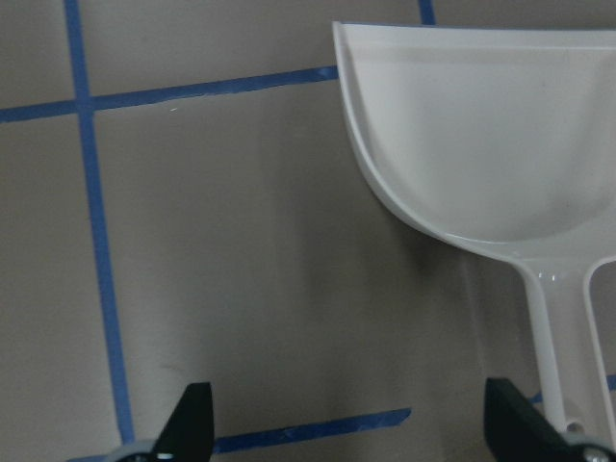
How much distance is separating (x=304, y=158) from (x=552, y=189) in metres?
0.173

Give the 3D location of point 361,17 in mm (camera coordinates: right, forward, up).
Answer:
(36, 318, 153)

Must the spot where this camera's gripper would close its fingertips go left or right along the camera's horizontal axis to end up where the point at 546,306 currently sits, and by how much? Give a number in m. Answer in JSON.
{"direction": "right", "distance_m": 0.113}

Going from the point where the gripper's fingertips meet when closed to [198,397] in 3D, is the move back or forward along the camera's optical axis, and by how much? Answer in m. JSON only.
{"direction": "back", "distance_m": 0.027}

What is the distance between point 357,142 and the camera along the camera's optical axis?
0.297 metres

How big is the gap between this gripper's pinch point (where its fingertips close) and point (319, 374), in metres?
0.143

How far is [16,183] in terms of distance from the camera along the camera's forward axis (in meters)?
0.303

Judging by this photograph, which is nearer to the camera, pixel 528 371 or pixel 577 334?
pixel 577 334

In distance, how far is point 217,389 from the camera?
29.6cm

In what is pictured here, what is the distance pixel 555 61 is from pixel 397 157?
5.26 inches

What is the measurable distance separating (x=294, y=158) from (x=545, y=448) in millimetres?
235

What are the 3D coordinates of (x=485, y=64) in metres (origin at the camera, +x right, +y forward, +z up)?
(0.123, 0.314, 0.119)

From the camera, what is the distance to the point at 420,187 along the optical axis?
0.307 m

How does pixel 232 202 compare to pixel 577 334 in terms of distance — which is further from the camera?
pixel 232 202

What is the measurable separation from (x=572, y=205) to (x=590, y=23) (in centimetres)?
13.6

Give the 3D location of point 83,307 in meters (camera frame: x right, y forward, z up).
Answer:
(-0.152, 0.297, -0.050)

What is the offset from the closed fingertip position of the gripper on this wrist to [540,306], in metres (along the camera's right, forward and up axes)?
(0.110, 0.077, 0.018)

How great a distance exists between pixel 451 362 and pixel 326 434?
9.6 cm

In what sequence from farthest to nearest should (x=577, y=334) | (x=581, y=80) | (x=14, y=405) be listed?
(x=581, y=80) → (x=14, y=405) → (x=577, y=334)

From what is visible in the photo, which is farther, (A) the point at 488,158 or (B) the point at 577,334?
(A) the point at 488,158

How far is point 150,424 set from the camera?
0.293 meters

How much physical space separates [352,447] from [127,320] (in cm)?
17.1

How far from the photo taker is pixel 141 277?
300mm

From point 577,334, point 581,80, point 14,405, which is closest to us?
point 577,334

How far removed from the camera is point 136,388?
0.295 metres

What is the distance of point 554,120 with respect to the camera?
0.312 metres

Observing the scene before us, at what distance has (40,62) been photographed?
0.310m
